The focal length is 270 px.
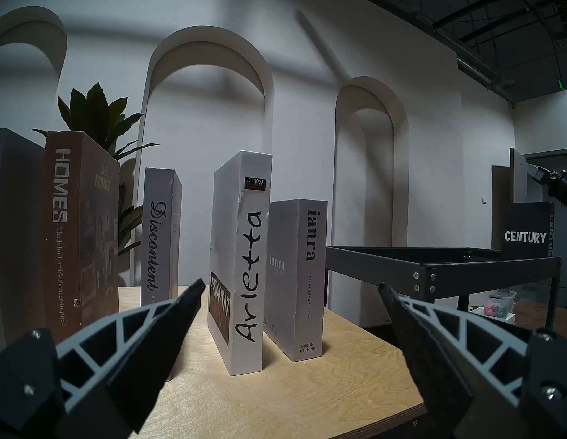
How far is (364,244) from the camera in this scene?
230.9 cm

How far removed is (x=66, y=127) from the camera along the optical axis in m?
1.342

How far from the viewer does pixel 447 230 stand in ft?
8.088

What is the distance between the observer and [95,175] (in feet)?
0.993

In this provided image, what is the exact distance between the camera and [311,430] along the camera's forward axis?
22.2cm

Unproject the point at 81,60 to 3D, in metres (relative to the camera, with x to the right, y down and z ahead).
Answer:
(-1.146, -0.893, 1.312)

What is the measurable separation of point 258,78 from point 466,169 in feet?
8.564

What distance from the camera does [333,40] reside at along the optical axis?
198.1 centimetres

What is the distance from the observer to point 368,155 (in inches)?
91.94

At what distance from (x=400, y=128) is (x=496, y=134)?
214.4cm

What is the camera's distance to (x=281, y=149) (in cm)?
179.7

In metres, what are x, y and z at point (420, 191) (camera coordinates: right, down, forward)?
(1.229, -0.257, 2.319)

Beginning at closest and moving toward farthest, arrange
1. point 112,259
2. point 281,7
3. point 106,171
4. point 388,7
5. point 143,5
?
point 106,171 → point 112,259 → point 143,5 → point 281,7 → point 388,7

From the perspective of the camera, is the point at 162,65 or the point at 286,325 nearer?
the point at 286,325

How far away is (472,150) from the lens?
3014mm

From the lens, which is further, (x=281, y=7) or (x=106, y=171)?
(x=281, y=7)

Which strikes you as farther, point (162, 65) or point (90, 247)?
point (162, 65)

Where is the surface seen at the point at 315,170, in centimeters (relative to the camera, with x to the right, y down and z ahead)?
(22.6, -35.3, 190.3)

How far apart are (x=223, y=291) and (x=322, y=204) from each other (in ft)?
0.583

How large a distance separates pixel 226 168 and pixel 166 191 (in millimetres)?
110

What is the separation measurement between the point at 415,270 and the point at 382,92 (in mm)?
2306

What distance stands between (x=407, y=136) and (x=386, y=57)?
0.729m

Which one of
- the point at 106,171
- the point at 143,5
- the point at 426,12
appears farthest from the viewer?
the point at 426,12
